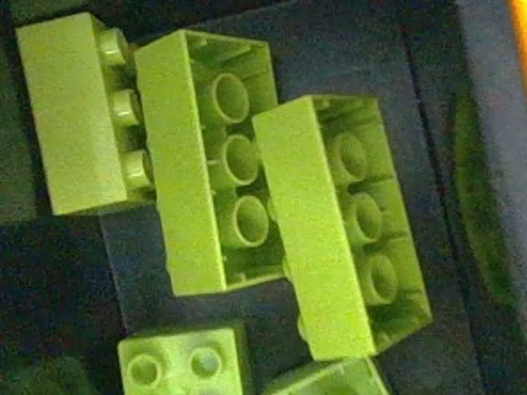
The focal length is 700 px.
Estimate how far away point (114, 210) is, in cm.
19.8
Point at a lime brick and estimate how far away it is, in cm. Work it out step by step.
Location: (326, 157)
Opposite edges: (310, 96), (374, 353)
Span in the image = sqrt((374 - 310)^2 + (353 - 96)^2) = 265 px
True span: about 6.3 cm
Distance = focal length * true span / span in the image = 700 * 6.3 / 265 = 16.6 cm
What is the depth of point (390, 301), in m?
0.18
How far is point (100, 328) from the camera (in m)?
0.19
